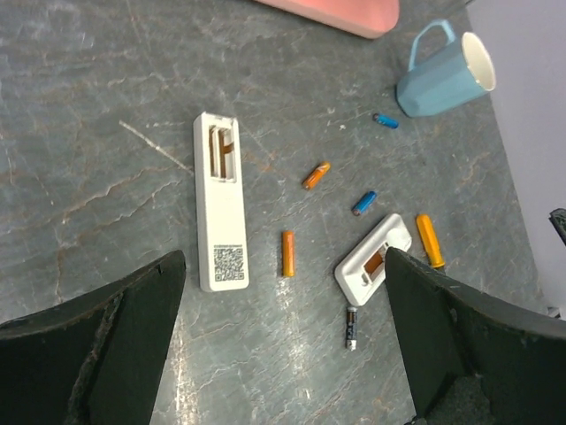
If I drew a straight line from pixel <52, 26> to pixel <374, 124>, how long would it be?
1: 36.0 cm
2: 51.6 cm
1
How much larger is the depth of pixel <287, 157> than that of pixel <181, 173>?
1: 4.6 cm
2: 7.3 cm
2
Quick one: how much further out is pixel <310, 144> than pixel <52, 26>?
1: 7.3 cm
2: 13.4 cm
2
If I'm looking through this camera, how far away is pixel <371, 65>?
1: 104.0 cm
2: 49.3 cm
2
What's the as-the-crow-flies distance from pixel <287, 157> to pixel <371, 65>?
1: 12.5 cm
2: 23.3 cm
2
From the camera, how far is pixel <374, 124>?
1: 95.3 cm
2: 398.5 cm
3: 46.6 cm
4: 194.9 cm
3
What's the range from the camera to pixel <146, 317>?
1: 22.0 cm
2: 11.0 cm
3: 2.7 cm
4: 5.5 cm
2
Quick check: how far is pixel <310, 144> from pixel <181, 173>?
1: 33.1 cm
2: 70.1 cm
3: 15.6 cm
3
